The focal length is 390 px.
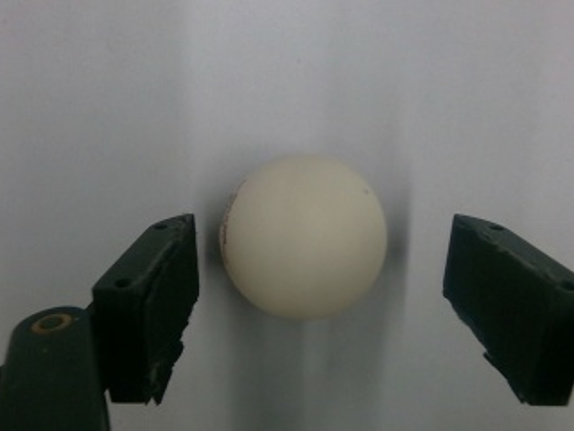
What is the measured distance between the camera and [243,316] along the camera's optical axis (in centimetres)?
12.3

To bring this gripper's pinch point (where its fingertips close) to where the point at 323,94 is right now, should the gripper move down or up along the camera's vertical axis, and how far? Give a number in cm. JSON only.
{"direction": "up", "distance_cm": 4.2}

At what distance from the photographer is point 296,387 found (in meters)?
0.128

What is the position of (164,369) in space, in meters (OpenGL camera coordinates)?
(-0.023, -0.029, -0.072)

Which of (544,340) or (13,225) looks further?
(13,225)

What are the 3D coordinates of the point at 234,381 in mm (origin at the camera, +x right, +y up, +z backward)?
(-17, -54, -127)

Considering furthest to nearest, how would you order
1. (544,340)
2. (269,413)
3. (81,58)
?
(269,413), (81,58), (544,340)

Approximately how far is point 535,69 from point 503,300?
0.078 metres

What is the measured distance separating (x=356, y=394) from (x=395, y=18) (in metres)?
0.117

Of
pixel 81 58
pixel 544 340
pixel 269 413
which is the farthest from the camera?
pixel 269 413

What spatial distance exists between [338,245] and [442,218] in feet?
0.176

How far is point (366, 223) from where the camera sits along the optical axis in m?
0.086

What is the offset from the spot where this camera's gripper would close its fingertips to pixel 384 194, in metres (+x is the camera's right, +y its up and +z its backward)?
(0.020, 0.014, -0.005)

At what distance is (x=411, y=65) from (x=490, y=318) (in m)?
0.073

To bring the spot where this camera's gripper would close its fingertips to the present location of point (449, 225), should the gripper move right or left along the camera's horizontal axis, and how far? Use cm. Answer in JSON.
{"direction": "right", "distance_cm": 4.0}

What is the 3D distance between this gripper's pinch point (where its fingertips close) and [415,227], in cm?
3.1

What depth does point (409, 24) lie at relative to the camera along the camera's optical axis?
0.361 ft

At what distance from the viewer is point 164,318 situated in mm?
72

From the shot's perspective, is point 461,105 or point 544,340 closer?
point 544,340

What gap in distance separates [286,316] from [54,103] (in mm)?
88

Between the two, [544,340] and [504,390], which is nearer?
[544,340]

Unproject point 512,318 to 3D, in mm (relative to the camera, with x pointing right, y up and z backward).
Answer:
(42, -19, -72)

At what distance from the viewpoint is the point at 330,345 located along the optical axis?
0.126 meters

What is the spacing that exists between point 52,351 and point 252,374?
0.081 metres

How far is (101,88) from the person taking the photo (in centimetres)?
11.0

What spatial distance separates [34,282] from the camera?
11.9 centimetres

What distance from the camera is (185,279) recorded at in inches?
3.32
